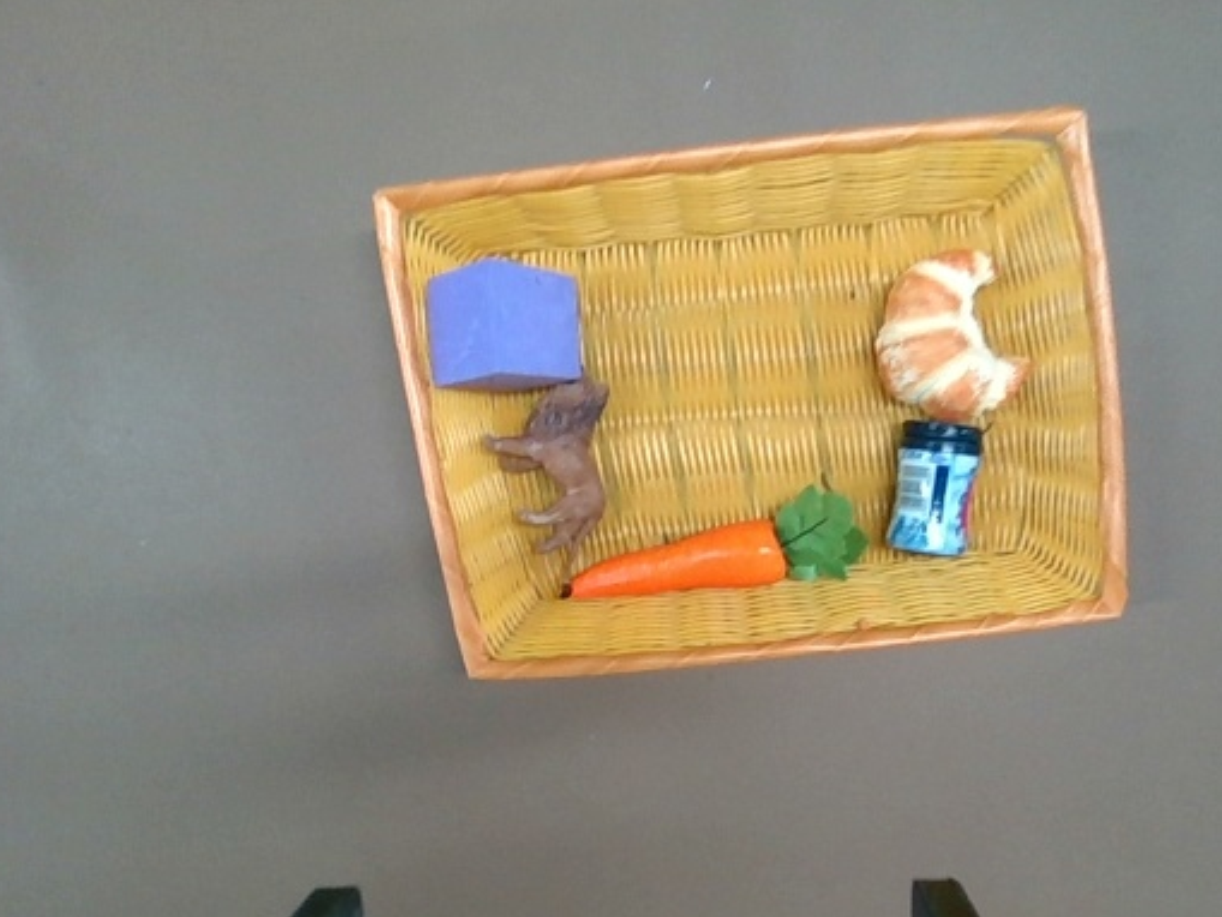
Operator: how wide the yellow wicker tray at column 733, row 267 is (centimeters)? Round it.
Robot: 40 cm, roughly.
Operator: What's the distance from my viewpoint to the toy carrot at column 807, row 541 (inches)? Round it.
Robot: Depth: 22 in.
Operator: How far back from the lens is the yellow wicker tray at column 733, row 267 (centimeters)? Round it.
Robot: About 57 cm from the camera.
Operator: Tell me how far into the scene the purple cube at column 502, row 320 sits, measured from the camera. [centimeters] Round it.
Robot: Its depth is about 49 cm.
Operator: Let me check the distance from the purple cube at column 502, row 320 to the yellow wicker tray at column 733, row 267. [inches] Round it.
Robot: About 6 in apart.
